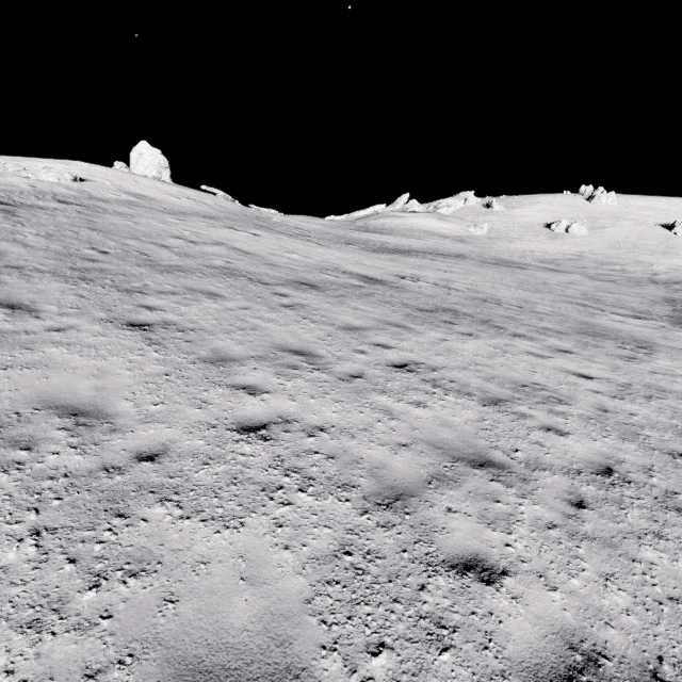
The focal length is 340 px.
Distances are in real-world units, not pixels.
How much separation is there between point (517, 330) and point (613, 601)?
1023cm

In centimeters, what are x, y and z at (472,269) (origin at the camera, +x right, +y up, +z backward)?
(997, 545, -2584)

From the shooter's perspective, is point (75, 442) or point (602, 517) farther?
point (602, 517)

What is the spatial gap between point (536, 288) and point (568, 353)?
1313 cm

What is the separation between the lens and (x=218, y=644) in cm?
265

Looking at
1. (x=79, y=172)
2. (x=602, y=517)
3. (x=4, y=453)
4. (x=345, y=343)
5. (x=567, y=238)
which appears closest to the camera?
(x=4, y=453)

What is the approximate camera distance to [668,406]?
8.77 meters

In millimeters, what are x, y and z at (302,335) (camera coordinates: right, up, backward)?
(-987, 149, -8656)

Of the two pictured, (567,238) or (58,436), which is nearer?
(58,436)

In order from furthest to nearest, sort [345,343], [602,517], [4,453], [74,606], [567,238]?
[567,238]
[345,343]
[602,517]
[4,453]
[74,606]

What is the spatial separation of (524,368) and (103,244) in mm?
14710

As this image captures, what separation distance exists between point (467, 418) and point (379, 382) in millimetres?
1832

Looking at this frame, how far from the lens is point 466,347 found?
10.0 metres

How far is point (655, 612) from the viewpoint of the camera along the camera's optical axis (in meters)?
3.55

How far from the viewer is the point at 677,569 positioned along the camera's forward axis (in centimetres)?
412

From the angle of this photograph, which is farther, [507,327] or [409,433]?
[507,327]

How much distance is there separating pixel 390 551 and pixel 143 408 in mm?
3876

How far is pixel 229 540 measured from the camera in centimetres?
342

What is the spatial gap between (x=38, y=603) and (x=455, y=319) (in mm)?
12194

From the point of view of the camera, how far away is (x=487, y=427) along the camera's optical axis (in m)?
6.35

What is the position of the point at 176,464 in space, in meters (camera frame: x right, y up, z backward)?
(-2.01, -1.50, -4.17)

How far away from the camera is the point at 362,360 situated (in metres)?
7.96

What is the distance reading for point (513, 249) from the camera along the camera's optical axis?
6081 centimetres
